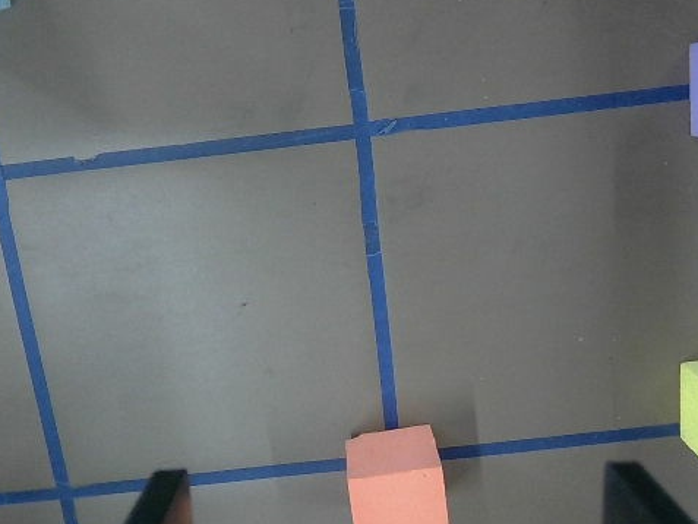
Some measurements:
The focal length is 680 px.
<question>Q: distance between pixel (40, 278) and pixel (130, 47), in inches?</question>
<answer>6.6 inches</answer>
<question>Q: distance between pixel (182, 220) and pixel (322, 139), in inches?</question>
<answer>4.2 inches</answer>
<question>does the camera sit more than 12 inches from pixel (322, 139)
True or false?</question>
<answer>true</answer>
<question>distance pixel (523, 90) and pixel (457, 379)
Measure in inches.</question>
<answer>7.9 inches</answer>
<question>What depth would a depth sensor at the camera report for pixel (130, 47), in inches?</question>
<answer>16.6 inches</answer>
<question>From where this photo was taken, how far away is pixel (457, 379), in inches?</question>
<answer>19.0 inches</answer>
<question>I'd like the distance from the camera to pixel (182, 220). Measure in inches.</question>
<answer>17.7 inches</answer>
